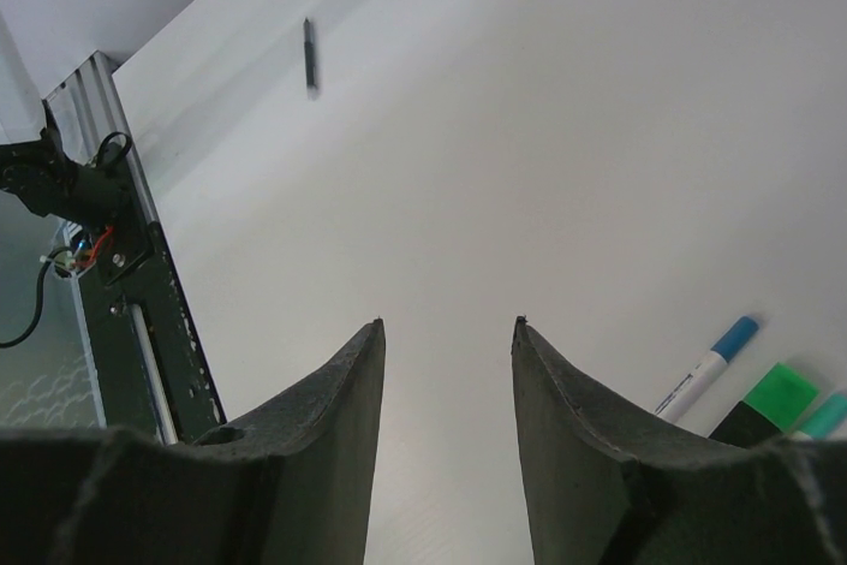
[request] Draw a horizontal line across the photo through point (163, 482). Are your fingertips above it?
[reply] Yes
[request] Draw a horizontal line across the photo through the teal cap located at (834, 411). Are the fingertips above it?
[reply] Yes
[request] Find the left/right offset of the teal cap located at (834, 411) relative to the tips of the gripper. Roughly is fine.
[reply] Right 22 centimetres
